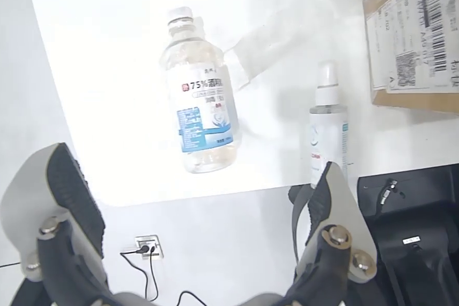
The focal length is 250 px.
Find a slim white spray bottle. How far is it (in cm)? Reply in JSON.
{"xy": [328, 119], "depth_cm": 25.6}
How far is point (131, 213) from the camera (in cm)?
110.9
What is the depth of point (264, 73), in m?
0.294
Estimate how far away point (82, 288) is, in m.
0.067
